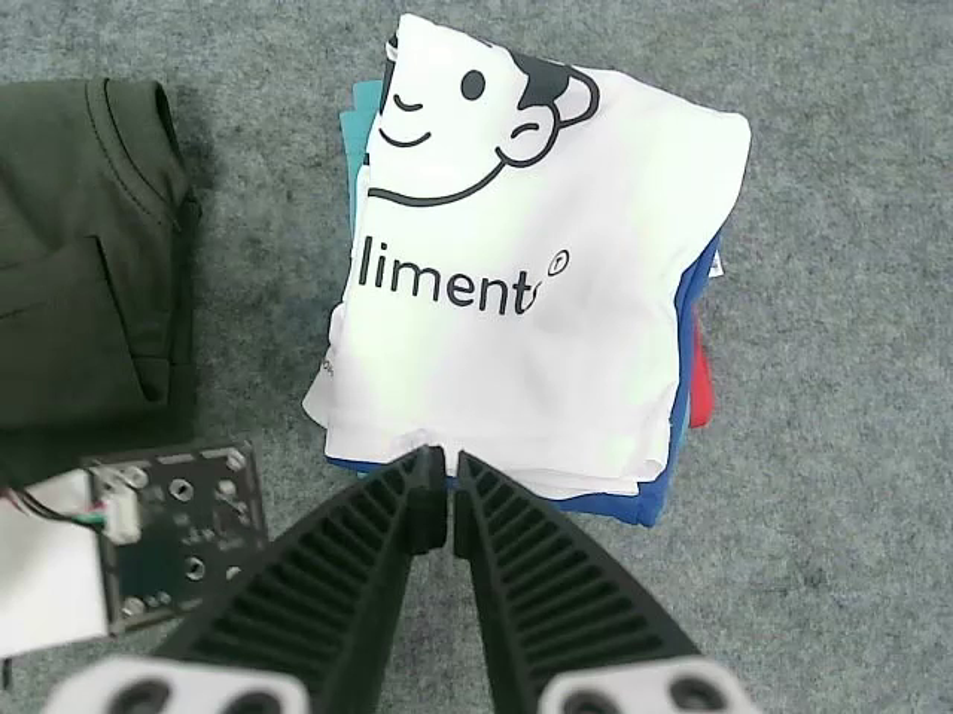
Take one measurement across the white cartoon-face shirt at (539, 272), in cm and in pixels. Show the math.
True size ≈ 13.6 cm
Edges: (352, 236), (696, 303)
Size in the image = √((696 - 352)² + (303 - 236)²) = 350 px
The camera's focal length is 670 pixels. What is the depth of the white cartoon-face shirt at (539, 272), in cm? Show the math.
Distance = focal length × true size / size in the image = 670 × 13.6 / 350 = 26.0 cm
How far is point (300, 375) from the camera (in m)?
0.29
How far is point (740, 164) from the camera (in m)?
0.25
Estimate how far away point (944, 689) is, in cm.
34.2
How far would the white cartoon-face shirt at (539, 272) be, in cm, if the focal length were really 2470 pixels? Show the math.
Distance = focal length × true size / size in the image = 2470 × 13.6 / 350 = 96.0 cm
